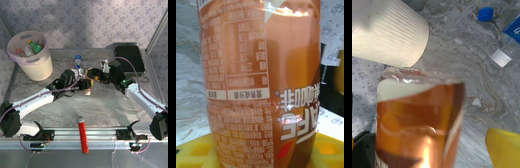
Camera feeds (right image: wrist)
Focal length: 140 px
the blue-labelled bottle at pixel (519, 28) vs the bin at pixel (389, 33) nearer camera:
blue-labelled bottle
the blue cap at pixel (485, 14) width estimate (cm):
3.1
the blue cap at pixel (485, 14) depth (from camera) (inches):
11.5
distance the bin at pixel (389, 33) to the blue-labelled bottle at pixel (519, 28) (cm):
30.5
